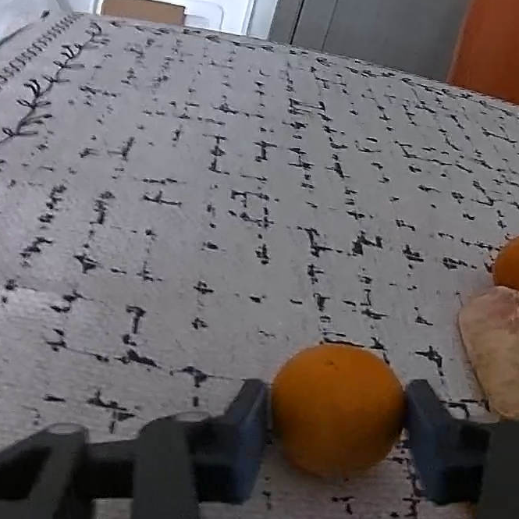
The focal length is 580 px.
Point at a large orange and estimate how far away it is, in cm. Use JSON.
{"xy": [339, 410], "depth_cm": 13.8}
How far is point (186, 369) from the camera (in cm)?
17.6
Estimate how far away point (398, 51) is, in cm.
171.8
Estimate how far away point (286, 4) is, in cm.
158.0
